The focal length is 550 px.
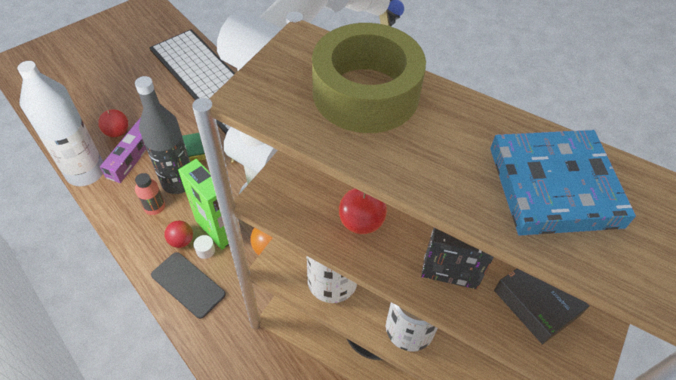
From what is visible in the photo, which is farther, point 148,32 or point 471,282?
point 148,32

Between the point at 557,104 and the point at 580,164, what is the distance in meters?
2.077

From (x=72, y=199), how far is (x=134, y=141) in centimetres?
97.5

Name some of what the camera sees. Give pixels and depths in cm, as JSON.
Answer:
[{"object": "bottle", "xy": [161, 138], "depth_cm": 108.7}, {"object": "box", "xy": [124, 155], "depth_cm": 124.1}, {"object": "ball", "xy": [178, 234], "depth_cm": 111.6}, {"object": "phone", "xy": [188, 285], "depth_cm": 109.8}]

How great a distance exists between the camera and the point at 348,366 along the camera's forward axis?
1.006m

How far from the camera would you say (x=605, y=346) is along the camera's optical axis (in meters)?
0.639

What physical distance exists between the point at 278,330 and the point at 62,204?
54.29 inches

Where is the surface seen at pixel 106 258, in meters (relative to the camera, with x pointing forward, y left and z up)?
(1.932, 0.808, -0.238)

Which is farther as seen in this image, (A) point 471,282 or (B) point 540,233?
(A) point 471,282

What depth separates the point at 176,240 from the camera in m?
1.117

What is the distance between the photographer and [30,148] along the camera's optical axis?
220.9 cm

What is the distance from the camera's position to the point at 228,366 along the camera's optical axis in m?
1.015

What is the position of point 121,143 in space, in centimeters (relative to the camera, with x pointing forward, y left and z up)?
(126.2, 49.3, 10.5)

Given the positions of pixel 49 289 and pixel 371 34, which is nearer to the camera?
pixel 371 34

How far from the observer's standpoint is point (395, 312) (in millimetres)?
759

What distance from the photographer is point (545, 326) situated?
0.619 m

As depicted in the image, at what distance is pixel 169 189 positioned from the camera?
122.4cm

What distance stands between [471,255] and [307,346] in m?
0.505
